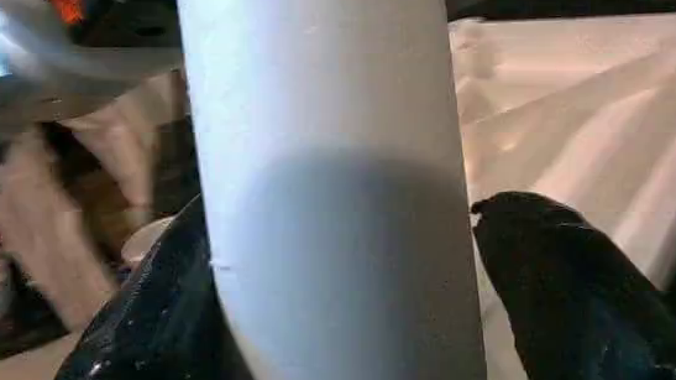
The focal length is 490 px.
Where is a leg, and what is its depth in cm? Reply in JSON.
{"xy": [325, 124], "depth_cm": 6.8}
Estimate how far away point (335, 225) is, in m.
0.069
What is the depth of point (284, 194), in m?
0.069
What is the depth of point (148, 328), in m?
0.062
